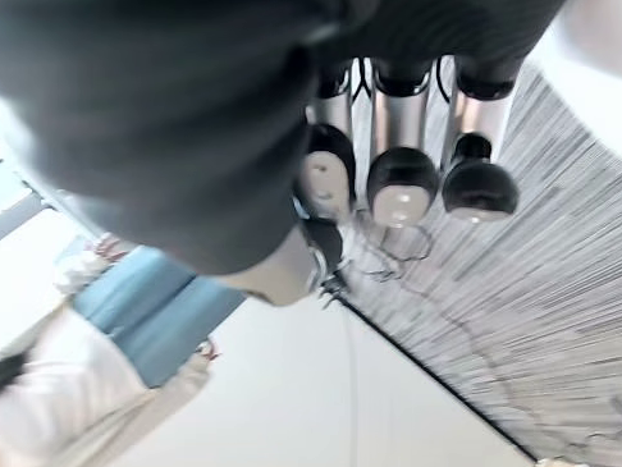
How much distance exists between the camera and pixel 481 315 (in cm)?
139.6

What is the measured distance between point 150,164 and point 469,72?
0.086 meters

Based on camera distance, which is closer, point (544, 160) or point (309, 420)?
point (544, 160)

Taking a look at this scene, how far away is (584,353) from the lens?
1104 mm

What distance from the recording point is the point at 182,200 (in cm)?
8.6

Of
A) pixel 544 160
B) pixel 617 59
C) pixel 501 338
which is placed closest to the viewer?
pixel 617 59

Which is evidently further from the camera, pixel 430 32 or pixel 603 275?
pixel 603 275

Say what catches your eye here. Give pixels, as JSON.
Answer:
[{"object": "person", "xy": [58, 413]}]

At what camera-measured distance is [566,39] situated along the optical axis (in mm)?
158

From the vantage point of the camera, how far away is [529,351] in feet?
4.323

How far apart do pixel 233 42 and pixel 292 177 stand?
1.68 inches

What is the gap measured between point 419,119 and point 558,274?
1.044 m

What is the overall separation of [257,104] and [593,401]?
1.591m

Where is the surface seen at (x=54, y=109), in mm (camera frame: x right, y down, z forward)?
(-42, -20, 65)

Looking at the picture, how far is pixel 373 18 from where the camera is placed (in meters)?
0.078

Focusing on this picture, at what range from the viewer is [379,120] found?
12.7 cm

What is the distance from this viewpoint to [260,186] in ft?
0.308

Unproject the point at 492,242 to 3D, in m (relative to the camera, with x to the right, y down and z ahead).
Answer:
(0.523, 0.026, 1.092)
